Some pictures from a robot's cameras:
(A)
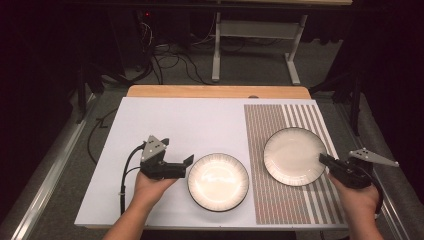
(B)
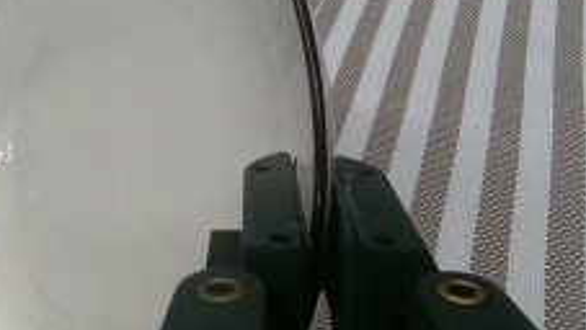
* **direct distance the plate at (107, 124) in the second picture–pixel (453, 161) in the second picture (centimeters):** 12.5
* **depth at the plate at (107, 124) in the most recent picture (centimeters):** 17.1
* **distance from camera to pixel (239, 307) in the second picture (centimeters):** 6.7
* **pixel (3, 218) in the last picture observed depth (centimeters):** 18.3
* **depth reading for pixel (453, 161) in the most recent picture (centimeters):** 21.4
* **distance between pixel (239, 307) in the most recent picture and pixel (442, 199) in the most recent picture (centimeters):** 14.8
